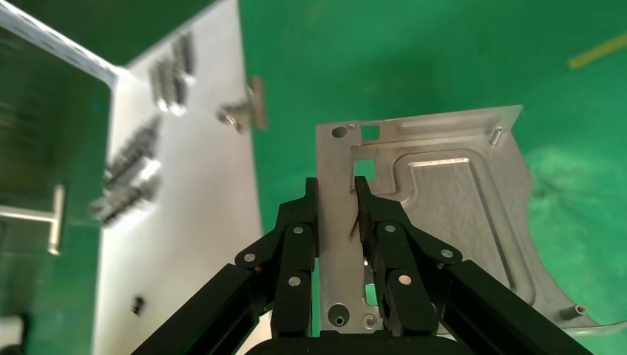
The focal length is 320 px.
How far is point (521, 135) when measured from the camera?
0.25 m

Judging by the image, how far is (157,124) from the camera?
1.999 ft

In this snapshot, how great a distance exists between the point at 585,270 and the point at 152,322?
498mm

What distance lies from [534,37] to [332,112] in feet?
0.60

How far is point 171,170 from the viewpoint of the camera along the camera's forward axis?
0.55 metres

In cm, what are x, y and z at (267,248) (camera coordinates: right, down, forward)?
(-1.7, 2.3, 11.3)

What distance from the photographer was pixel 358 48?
339 mm

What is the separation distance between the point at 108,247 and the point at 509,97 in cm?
61.4

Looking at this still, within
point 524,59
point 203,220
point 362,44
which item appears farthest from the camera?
point 203,220

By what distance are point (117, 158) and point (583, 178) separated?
26.81 inches

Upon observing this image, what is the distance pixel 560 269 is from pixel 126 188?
0.60 meters

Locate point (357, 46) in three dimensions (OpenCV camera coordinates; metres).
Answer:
(0.046, -0.143, 0.340)

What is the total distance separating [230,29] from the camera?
59.7 centimetres

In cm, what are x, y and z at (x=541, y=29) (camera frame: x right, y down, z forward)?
(18.6, -12.5, 26.0)

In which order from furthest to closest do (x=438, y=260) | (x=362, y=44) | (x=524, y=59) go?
(x=362, y=44)
(x=524, y=59)
(x=438, y=260)

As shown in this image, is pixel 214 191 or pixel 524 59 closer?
pixel 524 59

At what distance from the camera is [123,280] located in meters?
0.51

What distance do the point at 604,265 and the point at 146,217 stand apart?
570mm

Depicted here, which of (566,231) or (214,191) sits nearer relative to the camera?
(566,231)

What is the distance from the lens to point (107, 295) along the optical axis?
0.51 m

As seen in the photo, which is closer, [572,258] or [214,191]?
[572,258]

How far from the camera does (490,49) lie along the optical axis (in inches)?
10.82

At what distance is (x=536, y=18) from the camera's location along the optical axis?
0.868 feet
